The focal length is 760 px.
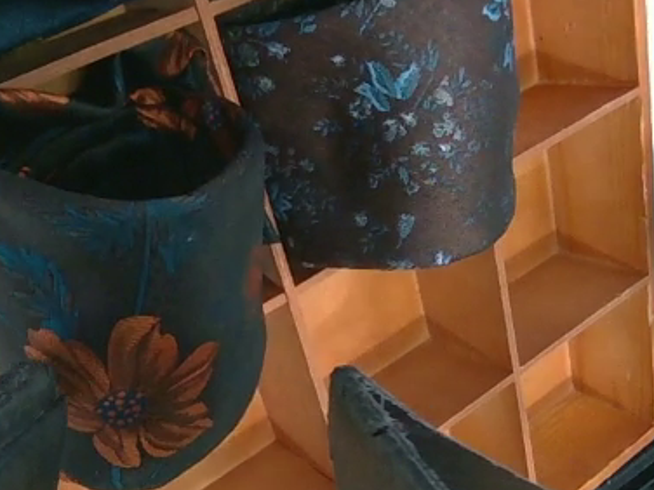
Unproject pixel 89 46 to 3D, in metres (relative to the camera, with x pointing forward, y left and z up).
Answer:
(0.177, 0.057, 0.048)

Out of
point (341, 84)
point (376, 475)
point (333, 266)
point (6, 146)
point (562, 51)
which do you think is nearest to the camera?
point (376, 475)

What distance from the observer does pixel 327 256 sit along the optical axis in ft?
0.699

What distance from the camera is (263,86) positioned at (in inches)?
7.70

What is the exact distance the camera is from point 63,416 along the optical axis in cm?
13.6

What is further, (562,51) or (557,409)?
(557,409)

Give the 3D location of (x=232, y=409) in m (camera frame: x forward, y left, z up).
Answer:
(0.164, 0.021, -0.036)

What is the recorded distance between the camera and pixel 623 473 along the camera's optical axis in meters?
0.467

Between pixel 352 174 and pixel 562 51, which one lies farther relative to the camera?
pixel 562 51

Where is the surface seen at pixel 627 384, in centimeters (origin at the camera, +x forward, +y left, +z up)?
(37.9, -14.1, -6.8)

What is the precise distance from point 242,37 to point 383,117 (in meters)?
0.041

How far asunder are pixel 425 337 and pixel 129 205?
0.734 feet

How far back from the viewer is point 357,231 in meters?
0.204

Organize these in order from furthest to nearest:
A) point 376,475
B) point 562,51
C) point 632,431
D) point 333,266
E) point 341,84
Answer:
point 632,431, point 562,51, point 333,266, point 341,84, point 376,475

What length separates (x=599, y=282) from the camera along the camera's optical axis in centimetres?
34.2

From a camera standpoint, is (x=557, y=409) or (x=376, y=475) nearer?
(x=376, y=475)

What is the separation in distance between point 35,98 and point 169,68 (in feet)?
0.146

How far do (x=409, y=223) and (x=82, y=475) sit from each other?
100 mm

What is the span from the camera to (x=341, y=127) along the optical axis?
0.194 metres

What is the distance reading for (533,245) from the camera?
36.3cm

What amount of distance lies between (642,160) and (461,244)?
15.4 centimetres

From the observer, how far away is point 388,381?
31.4 centimetres

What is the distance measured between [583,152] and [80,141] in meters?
0.232
